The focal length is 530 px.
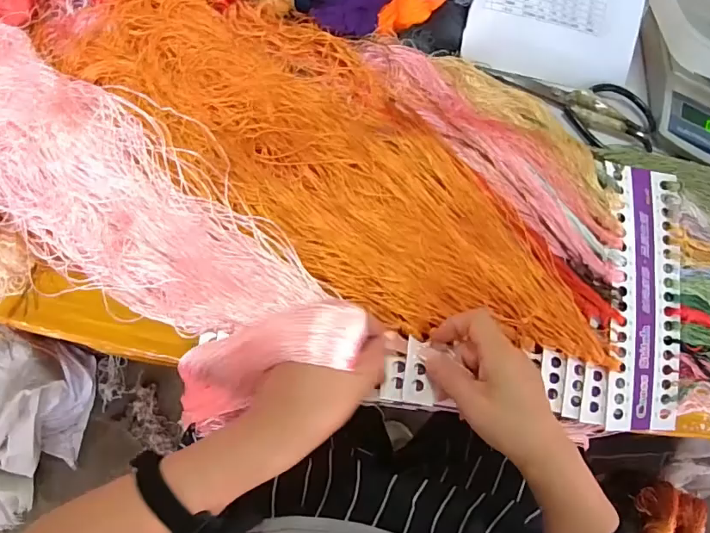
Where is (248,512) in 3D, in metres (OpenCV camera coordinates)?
(-0.077, 0.186, 0.365)

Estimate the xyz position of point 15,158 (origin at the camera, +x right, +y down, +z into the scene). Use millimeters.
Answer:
(-327, -112, 436)

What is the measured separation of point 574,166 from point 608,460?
74.2cm

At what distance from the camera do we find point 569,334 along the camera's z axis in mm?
426

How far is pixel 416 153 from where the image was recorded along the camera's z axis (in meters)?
0.46

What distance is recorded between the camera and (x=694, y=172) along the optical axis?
505 millimetres

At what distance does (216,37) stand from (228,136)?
10.4 centimetres

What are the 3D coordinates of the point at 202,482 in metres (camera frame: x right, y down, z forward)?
(-0.096, 0.139, 0.312)

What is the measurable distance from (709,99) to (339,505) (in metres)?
0.64

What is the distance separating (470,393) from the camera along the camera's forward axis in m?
0.37

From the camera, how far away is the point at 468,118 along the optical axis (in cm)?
49.3

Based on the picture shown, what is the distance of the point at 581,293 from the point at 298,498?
1.026 feet

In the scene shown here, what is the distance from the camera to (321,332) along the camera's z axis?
0.35 meters

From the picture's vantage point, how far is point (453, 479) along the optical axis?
0.52 m

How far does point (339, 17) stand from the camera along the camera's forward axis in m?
0.50

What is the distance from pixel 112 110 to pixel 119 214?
0.335 ft

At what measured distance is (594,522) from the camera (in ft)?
1.04

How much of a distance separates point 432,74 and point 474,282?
0.23m
